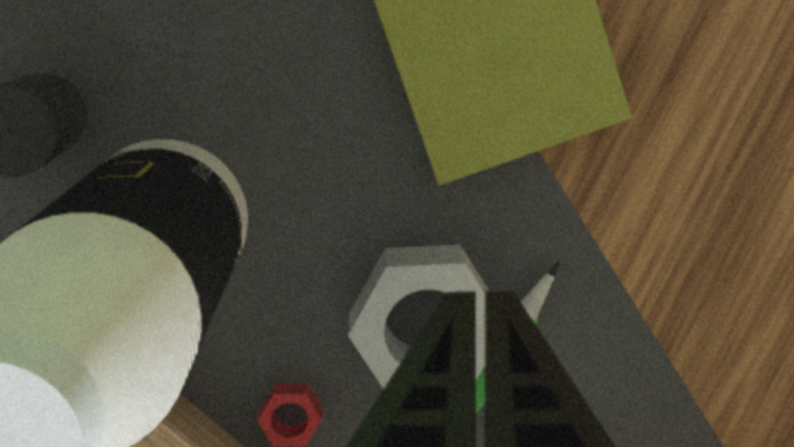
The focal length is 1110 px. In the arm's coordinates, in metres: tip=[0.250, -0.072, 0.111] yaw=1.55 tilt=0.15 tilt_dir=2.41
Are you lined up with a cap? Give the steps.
Cap: pixel (22, 124)
Going straight down, the gripper lands at: (415, 106)
Offset right in the image: about -0.100 m
Offset up in the image: about 0.000 m
Image right, in the arm's axes = (cos(yaw), sin(yaw)) = (cos(1.55), sin(1.55)) = (0.021, 1.000)
Image up, in the arm's axes = (-sin(yaw), cos(yaw)) = (-1.000, 0.021)
Move = offset right * image right + offset up * image up = -0.100 * (0.021, 1.000) + 0.000 * (-1.000, 0.021) = (-0.002, -0.100) m
Target = tip + move = (0.250, -0.072) + (-0.002, -0.100) = (0.248, -0.172) m
Length of the move = sqrt((-0.002)^2 + (-0.100)^2) = 0.100 m
Lined up (within 0.02 m)? 0.100 >= 0.02, so no
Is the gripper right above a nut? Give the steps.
Nut: pixel (399, 281)
Going straight down, the gripper lands at: (415, 106)
Offset right in the image: about -0.005 m
Offset up in the image: about -0.048 m
Image right, in the arm's axes = (cos(yaw), sin(yaw)) = (cos(1.55), sin(1.55)) = (0.021, 1.000)
Image up, in the arm's axes = (-sin(yaw), cos(yaw)) = (-1.000, 0.021)
Move = offset right * image right + offset up * image up = -0.005 * (0.021, 1.000) + (-0.048) * (-1.000, 0.021) = (0.048, -0.006) m
Target = tip + move = (0.250, -0.072) + (0.048, -0.006) = (0.298, -0.078) m
Length of the move = sqrt(0.048^2 + (-0.006)^2) = 0.048 m
Lined up (within 0.02 m)? 0.048 >= 0.02, so no
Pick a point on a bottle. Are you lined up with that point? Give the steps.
Bottle: pixel (75, 325)
Going straight down, the gripper lands at: (415, 106)
Offset right in the image: about -0.064 m
Offset up in the image: about -0.020 m
Image right, in the arm's axes = (cos(yaw), sin(yaw)) = (cos(1.55), sin(1.55)) = (0.021, 1.000)
Image up, in the arm's axes = (-sin(yaw), cos(yaw)) = (-1.000, 0.021)
Move = offset right * image right + offset up * image up = -0.064 * (0.021, 1.000) + (-0.020) * (-1.000, 0.021) = (0.019, -0.064) m
Target = tip + move = (0.250, -0.072) + (0.019, -0.064) = (0.269, -0.136) m
Length of the move = sqrt(0.019^2 + (-0.064)^2) = 0.067 m
Lined up (within 0.02 m)? 0.067 >= 0.02, so no
